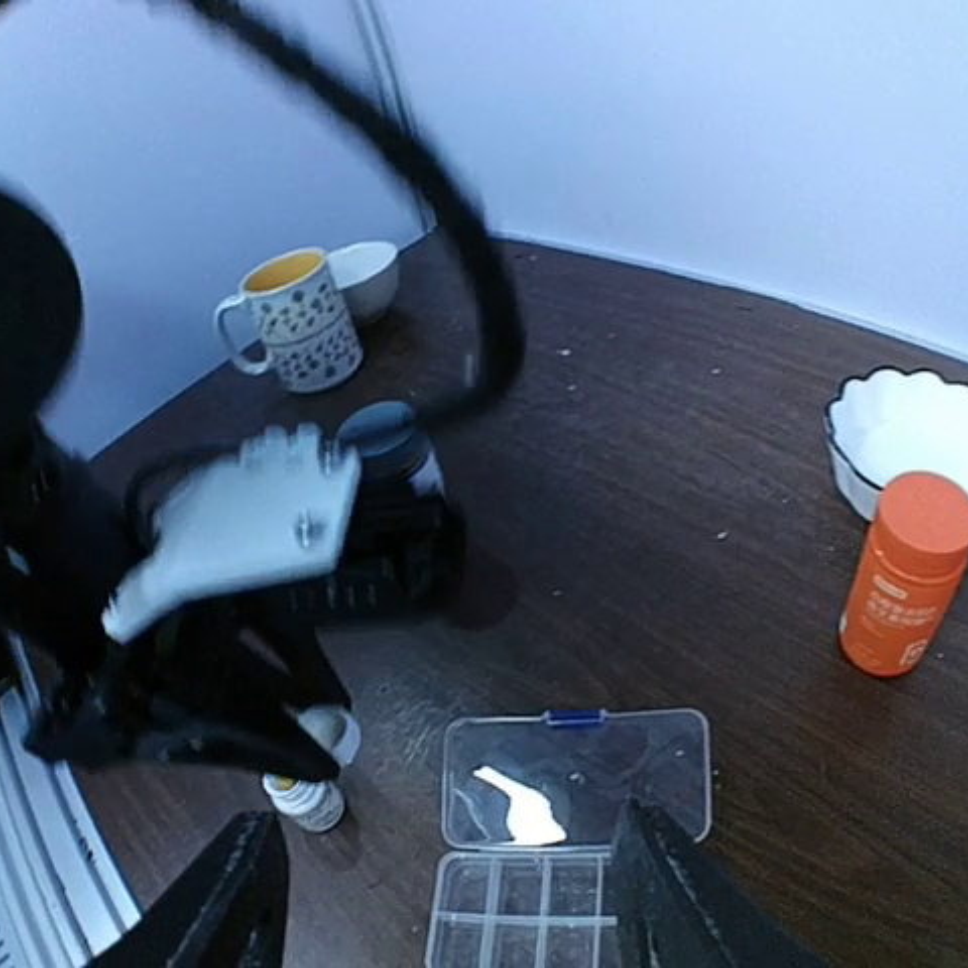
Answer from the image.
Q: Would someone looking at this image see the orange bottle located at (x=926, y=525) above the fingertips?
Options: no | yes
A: yes
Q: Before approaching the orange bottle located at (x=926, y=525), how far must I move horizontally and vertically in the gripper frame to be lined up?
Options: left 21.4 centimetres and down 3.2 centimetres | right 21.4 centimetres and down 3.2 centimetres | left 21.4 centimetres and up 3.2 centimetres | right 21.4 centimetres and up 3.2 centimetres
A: right 21.4 centimetres and down 3.2 centimetres
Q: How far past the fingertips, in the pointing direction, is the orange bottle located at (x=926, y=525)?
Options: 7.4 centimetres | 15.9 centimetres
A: 15.9 centimetres
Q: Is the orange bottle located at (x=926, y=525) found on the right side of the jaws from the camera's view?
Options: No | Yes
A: Yes
